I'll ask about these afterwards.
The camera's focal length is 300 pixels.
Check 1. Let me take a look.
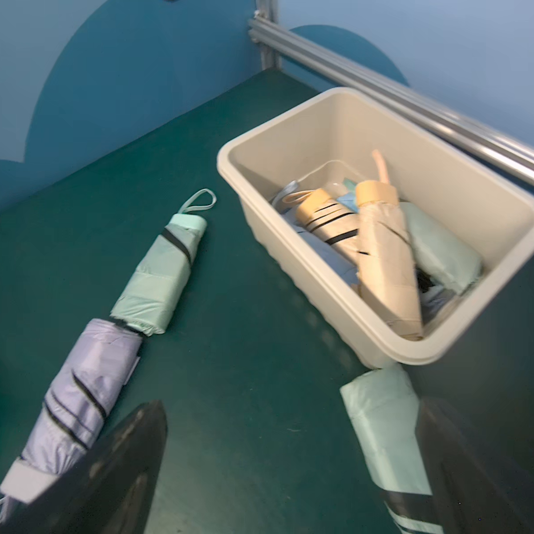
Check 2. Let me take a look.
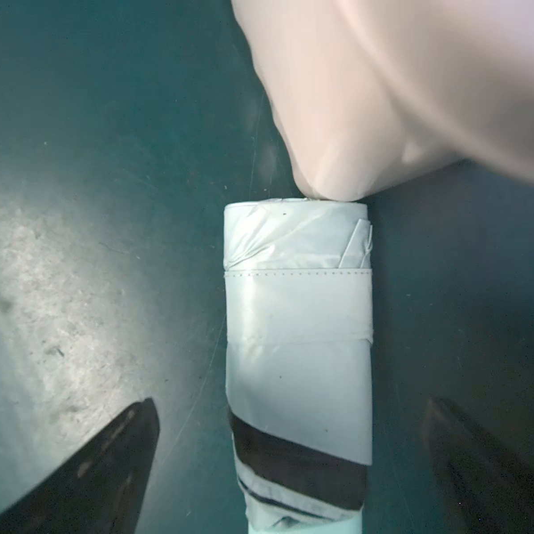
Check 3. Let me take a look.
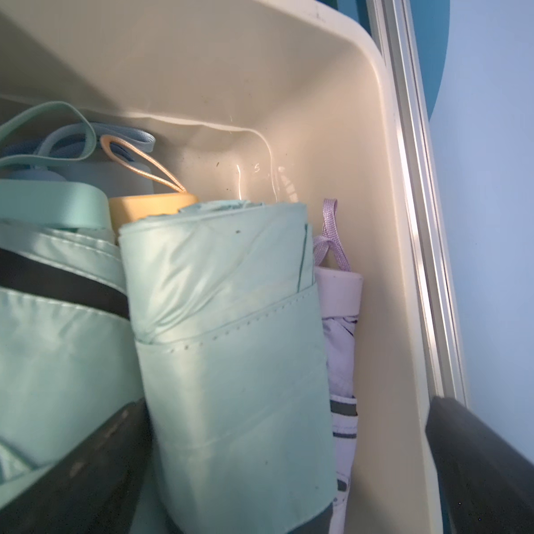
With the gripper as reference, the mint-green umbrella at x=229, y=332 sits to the left.
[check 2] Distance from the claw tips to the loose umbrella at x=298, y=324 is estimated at 1.7 inches.
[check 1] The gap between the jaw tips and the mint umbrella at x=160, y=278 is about 13.2 inches.
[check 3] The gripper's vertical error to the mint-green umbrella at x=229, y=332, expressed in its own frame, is 1.2 inches up.
